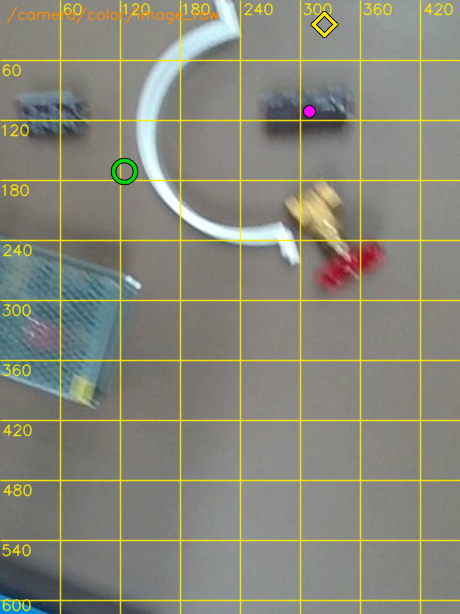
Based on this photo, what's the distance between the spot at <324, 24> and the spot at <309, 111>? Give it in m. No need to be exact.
Roughly 0.07 m.
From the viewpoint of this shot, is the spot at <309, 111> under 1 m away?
Yes.
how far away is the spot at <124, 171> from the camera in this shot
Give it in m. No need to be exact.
Roughly 0.55 m.
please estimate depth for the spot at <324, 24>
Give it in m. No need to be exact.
Roughly 0.52 m.
